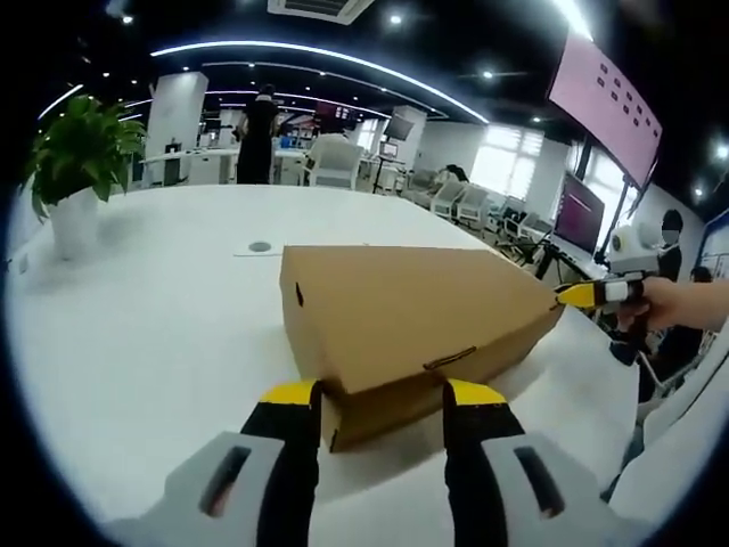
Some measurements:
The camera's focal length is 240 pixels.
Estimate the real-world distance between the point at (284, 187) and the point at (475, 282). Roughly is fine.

Estimated: 33 inches.

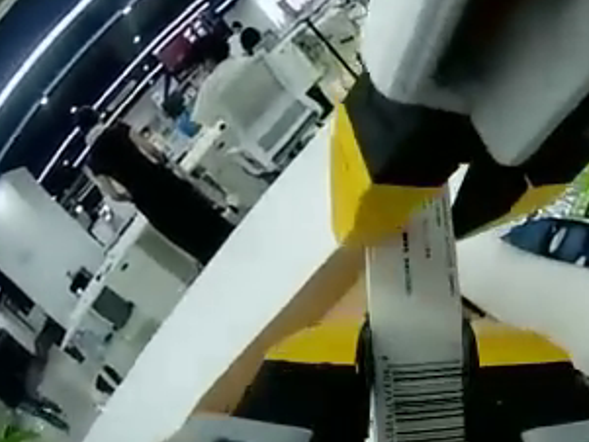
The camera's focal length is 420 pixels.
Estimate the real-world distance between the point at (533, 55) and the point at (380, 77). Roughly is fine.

Estimated: 1 inch.

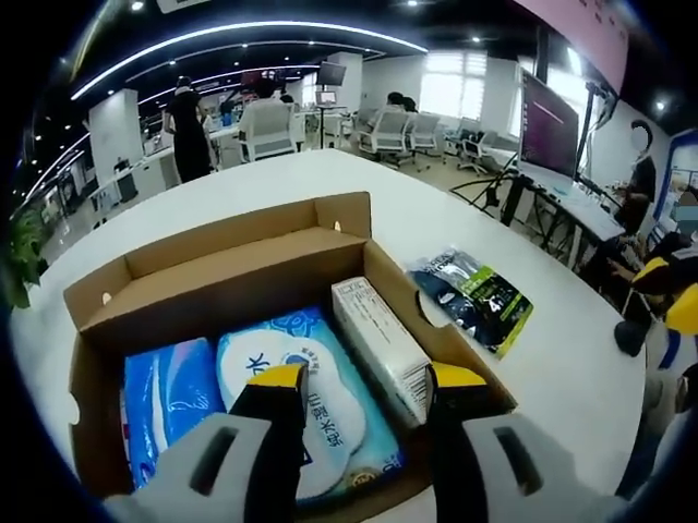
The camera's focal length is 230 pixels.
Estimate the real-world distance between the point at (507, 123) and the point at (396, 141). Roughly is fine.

Estimated: 99 inches.

